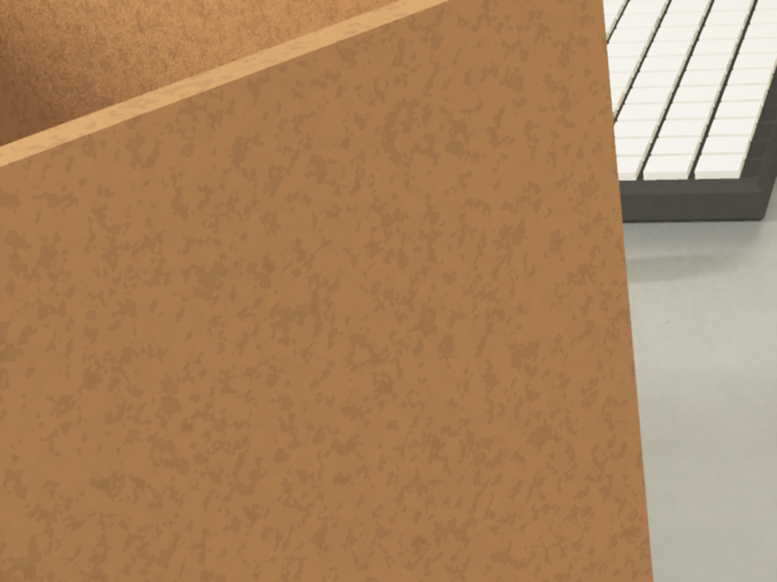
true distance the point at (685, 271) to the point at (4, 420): 50.0 centimeters
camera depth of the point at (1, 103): 75.2 centimeters
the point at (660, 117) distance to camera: 105.6 centimeters
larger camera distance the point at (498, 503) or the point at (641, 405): The point at (641, 405)
